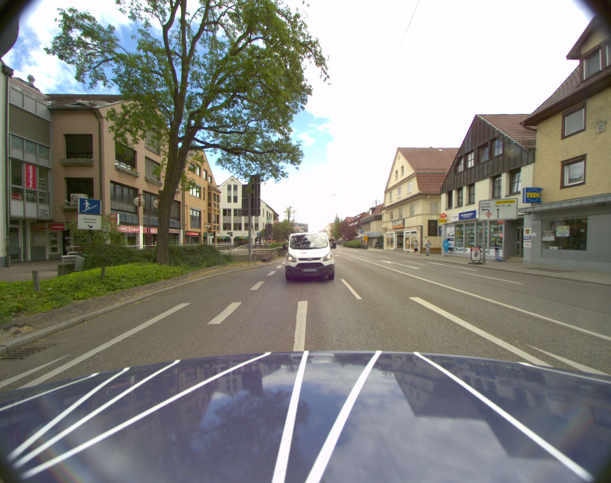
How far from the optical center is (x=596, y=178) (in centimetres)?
1024

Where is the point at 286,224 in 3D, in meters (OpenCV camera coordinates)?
(-4.45, -4.22, 46.61)

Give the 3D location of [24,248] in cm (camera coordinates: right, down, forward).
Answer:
(-2038, 34, 1547)

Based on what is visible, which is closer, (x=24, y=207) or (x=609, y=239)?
(x=609, y=239)

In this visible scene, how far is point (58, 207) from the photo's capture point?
1620 cm

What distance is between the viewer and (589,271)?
10.4m

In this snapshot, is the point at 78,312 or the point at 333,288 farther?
the point at 333,288

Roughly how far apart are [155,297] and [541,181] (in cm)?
2022

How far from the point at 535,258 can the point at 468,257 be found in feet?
18.1

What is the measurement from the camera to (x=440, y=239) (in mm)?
25665

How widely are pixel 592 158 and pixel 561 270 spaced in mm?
5624

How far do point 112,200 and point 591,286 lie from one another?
28591 millimetres

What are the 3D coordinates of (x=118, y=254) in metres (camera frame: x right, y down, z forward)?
(-9.15, 0.51, 10.42)

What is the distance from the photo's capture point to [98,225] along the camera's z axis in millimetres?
10312

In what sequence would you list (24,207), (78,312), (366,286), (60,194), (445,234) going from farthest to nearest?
(445,234) → (60,194) → (24,207) → (366,286) → (78,312)

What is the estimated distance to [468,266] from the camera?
45.5ft

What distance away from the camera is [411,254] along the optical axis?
2573 cm

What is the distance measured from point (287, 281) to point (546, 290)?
8708 millimetres

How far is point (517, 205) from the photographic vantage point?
14022 mm

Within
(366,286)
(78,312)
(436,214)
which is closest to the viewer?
(78,312)

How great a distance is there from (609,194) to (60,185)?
3306 cm

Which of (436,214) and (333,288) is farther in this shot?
(436,214)

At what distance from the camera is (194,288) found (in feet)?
26.4
